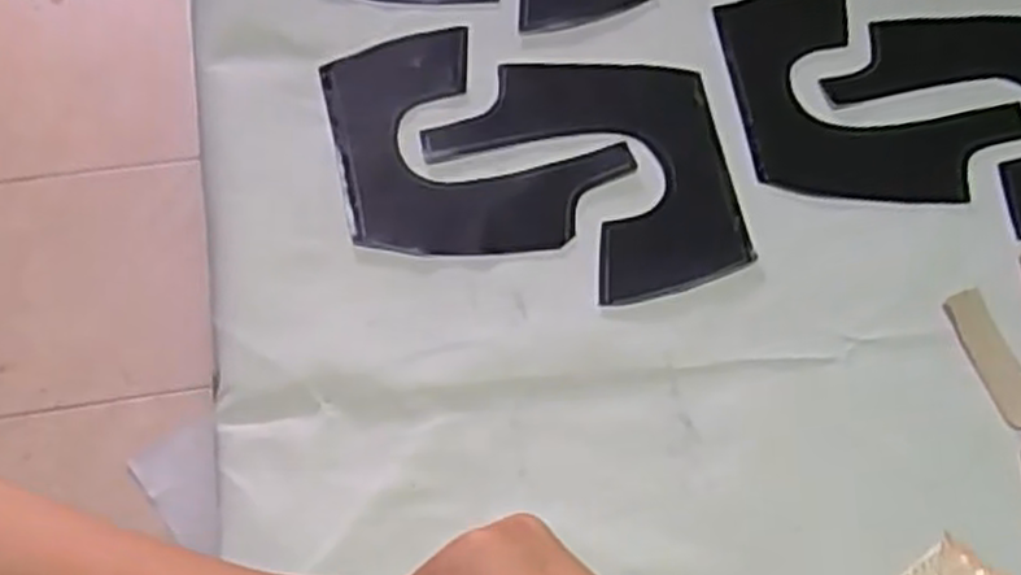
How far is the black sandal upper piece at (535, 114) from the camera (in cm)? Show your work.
Edges: (331, 127), (740, 206)
Actual span ≈ 25.9 cm
Span in pixels = √((740 − 331)² + (206 − 127)²) = 417 px
Focal length ≈ 980 px
Distance from the camera = focal length × actual span ÷ span in pixels = 980 × 25.9 ÷ 417 = 60.9 cm
